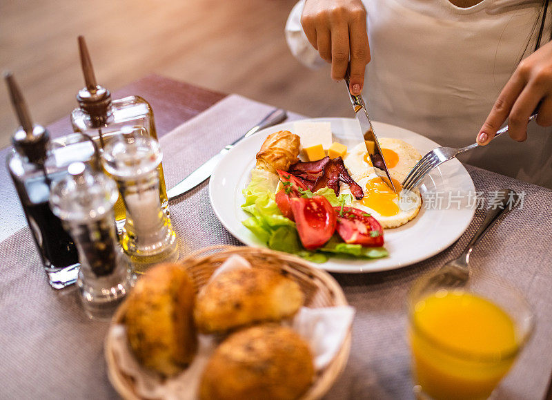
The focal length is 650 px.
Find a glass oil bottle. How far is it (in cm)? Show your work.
Pixel: (36, 193)
Endpoints: (9, 74), (63, 286)
Apparent size = sqrt((63 - 9)^2 + (286 - 74)^2) = 219 px
Physical size ≈ 18.9 cm
Distance from the camera = focal length * physical size / apparent size = 650 * 18.9 / 219 = 56.1 cm
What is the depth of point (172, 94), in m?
0.95
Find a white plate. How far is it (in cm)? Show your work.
Pixel: (399, 238)
Endpoints: (211, 178), (472, 215)
Apparent size = sqrt((472 - 211)^2 + (215 - 178)^2) = 264 px
Physical size ≈ 27.8 cm
Distance from the camera = focal length * physical size / apparent size = 650 * 27.8 / 264 = 68.4 cm
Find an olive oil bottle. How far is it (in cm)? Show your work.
Pixel: (111, 120)
Endpoints: (79, 36), (168, 214)
Apparent size = sqrt((168 - 79)^2 + (214 - 36)^2) = 199 px
Physical size ≈ 18.5 cm
Distance from the camera = focal length * physical size / apparent size = 650 * 18.5 / 199 = 60.4 cm
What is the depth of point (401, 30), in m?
0.85
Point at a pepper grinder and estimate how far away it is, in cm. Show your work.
Pixel: (94, 238)
Endpoints: (76, 162), (110, 316)
Apparent size = sqrt((110 - 76)^2 + (316 - 162)^2) = 158 px
Physical size ≈ 13.2 cm
Distance from the camera = focal length * physical size / apparent size = 650 * 13.2 / 158 = 54.3 cm
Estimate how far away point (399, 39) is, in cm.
85.7
